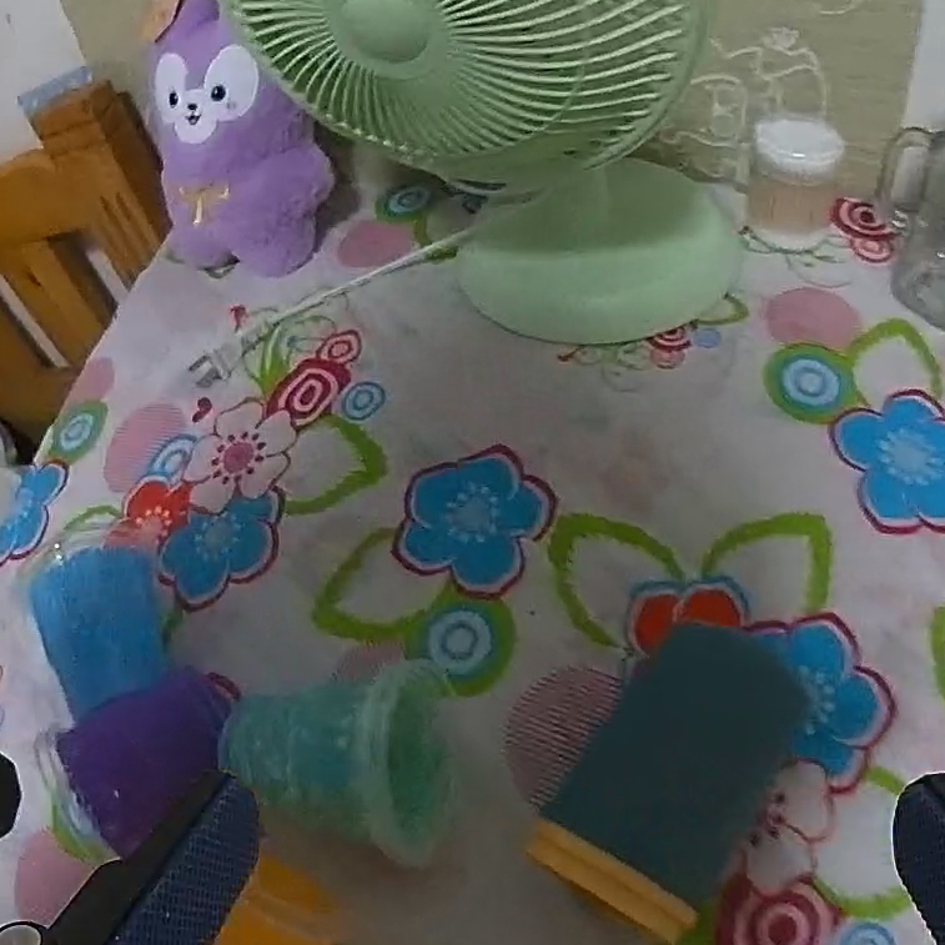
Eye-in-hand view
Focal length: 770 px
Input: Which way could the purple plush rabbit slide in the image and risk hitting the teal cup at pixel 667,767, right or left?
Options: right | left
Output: right
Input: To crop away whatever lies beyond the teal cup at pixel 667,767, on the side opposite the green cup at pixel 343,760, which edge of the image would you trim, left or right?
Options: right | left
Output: right
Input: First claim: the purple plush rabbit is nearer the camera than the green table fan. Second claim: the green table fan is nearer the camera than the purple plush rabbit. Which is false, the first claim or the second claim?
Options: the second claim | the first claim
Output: the first claim
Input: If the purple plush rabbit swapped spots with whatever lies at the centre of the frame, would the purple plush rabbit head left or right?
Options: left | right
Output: right
